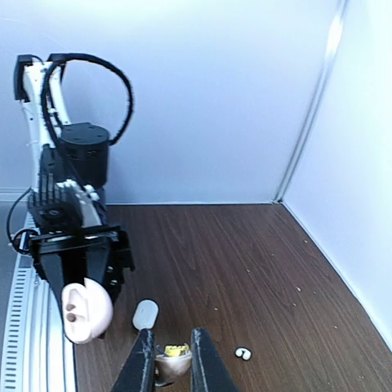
Input: How far are the gripper fingertips from the white stub at x=145, y=310? Report lengths in cm. Format: JSON
Output: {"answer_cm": 43.1}
